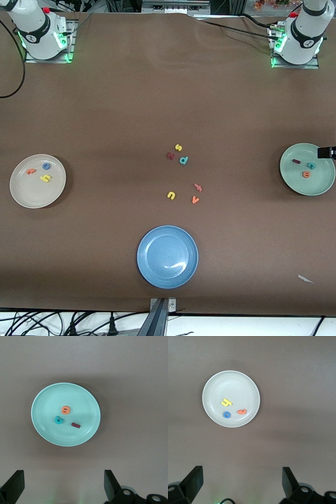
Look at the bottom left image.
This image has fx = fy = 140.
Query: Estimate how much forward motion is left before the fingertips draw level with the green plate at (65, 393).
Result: Around 228 mm forward.
